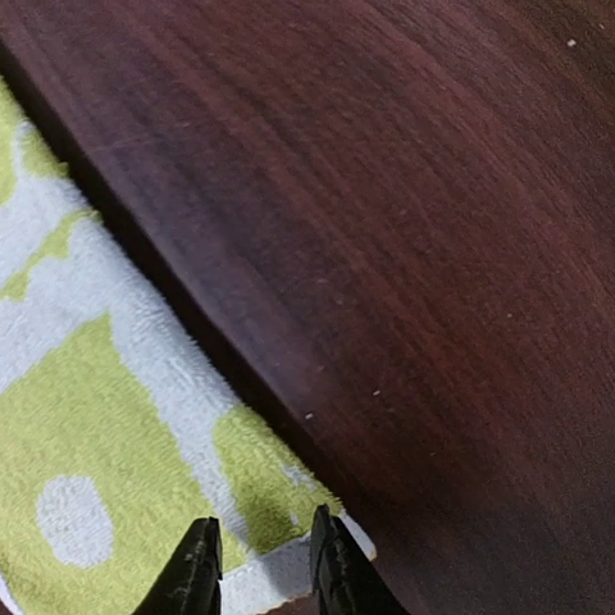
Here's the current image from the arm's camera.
Pointing the fingers straight at the towel at column 62, row 402 calls for a shift of 57 millimeters left and 17 millimeters up.
In the pointing direction, the distance still to close between the jaws and the towel at column 62, row 402 is 28 millimeters.
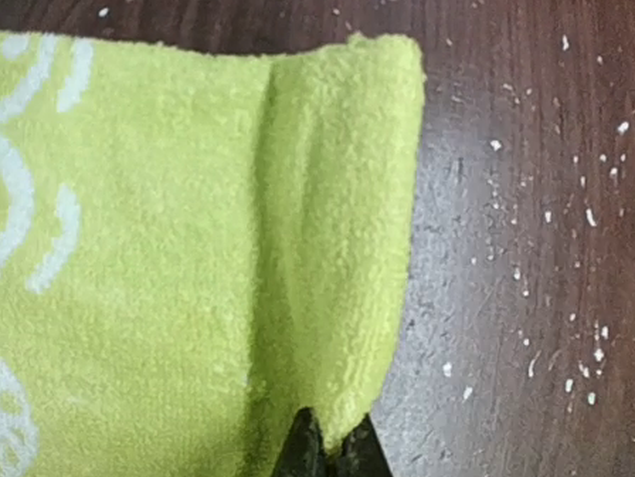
Pointing the fingers straight at the green towel at column 136, row 247 calls for a shift of 40 millimeters left and 37 millimeters up.
In the pointing direction, the distance still to close between the jaws and the green towel at column 136, row 247 is 15 millimeters.
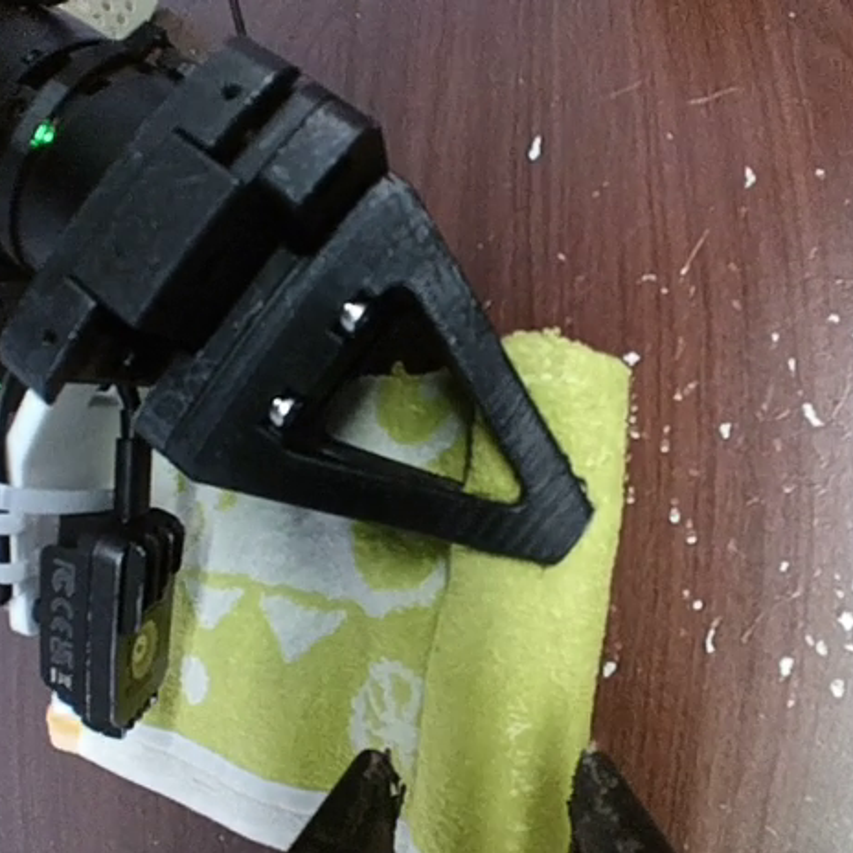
In the pointing direction, the distance still to close between the jaws and the towel at column 333, row 638 is 52 millimeters.
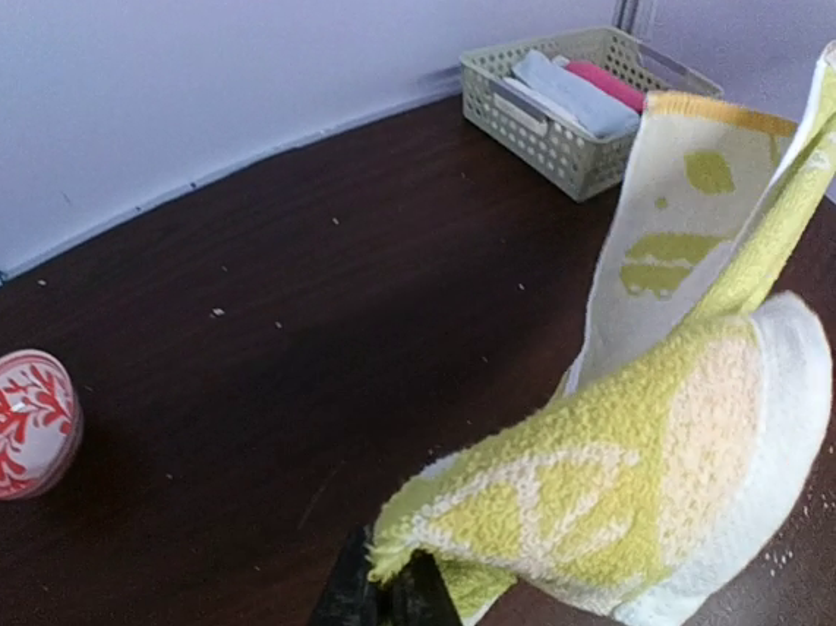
In the pointing direction, the distance still to close between the jaws and the red-and-white patterned bowl at column 18, row 420 is 171 millimeters.
